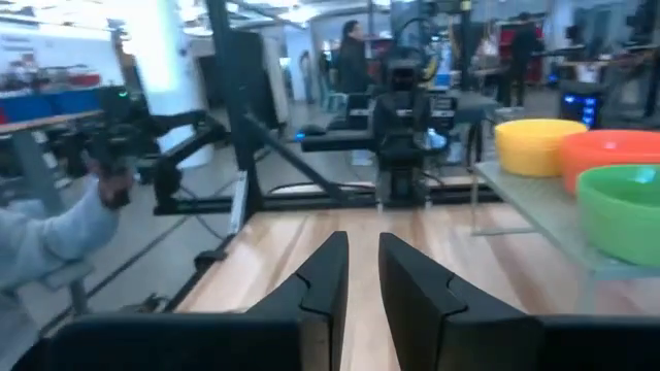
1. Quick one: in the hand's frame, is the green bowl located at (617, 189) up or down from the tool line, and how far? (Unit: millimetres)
62 down
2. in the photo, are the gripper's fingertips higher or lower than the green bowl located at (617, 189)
lower
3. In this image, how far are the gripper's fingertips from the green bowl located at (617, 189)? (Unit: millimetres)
360
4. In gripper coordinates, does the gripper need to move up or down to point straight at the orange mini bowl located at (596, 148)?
down
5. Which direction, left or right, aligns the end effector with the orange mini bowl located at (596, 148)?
right
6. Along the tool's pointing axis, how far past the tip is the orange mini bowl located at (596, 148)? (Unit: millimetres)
306
